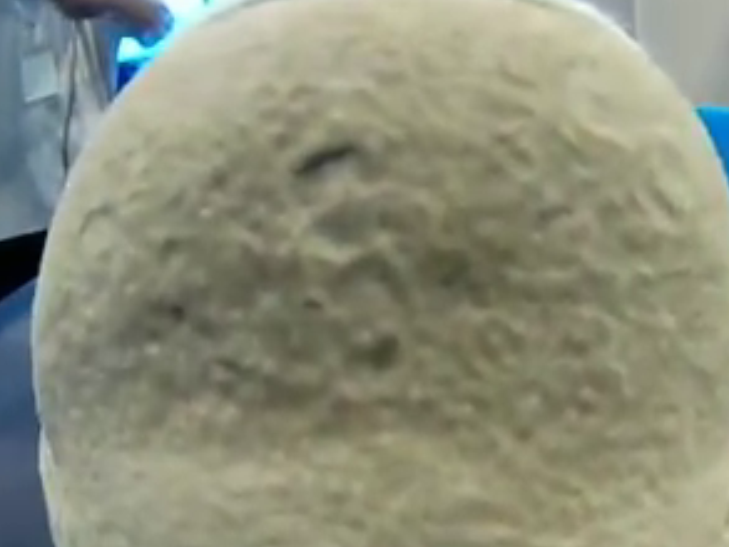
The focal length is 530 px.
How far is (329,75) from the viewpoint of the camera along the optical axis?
42mm

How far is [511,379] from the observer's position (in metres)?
0.041

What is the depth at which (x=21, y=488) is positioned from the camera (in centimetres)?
16.7

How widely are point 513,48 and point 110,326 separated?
0.045m

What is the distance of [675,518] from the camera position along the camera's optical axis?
4.0 centimetres

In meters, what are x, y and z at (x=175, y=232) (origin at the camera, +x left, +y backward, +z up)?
(0.017, -0.044, 0.004)

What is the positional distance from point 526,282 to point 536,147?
11 mm

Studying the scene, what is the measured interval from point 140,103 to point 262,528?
41mm

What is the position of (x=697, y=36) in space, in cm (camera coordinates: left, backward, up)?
(-117.0, -150.5, 93.4)

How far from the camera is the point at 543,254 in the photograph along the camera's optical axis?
0.042m

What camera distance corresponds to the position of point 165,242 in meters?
0.044

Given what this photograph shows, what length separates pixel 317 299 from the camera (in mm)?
42

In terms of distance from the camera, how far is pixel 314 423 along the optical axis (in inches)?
1.67

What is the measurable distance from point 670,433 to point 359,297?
0.106 ft

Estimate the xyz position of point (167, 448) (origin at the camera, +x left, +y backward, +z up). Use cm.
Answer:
(1.8, -4.4, -1.5)

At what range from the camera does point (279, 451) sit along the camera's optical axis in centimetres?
4.2
